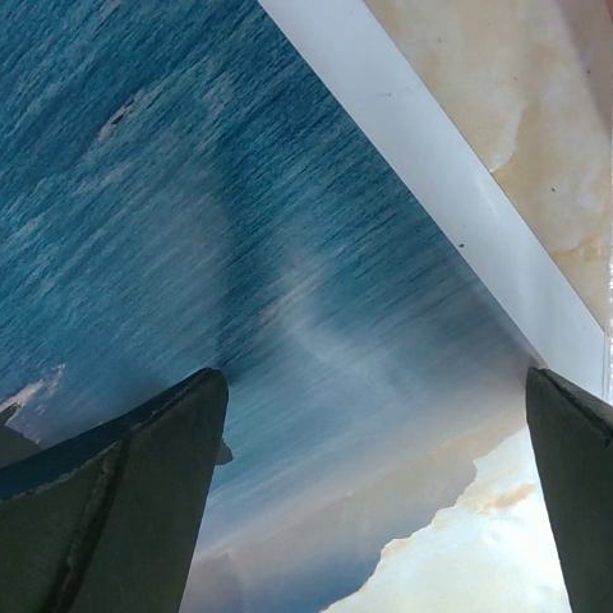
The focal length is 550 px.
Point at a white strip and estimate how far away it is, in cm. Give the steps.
Pixel: (332, 31)
Edges: (422, 204), (478, 160)
Span in the image = √((478 - 422)² + (204 - 160)²) = 71 px
True span ≈ 1.6 cm
Distance = focal length · true span / span in the image = 550 · 1.6 / 71 = 12.4 cm
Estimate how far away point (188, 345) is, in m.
0.152
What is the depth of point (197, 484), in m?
0.125
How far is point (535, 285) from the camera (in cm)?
14.0
